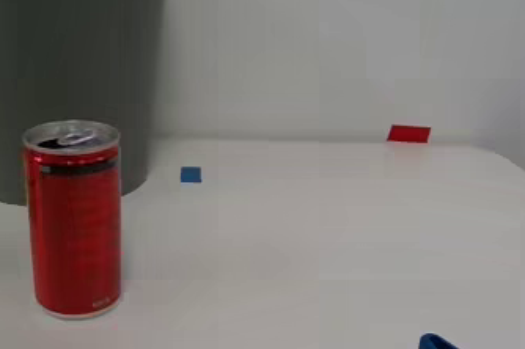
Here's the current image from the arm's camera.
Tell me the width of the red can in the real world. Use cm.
4.9 centimetres
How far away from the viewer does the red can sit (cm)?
32.4 centimetres
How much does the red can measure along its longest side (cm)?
11.2 centimetres
